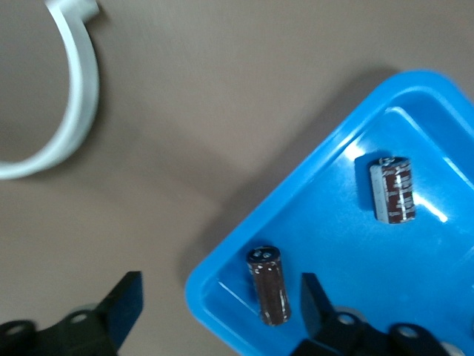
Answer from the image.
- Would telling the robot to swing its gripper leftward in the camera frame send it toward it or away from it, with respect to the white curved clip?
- Toward it
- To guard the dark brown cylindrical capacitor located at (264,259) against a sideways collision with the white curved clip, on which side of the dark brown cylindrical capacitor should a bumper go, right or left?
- Left
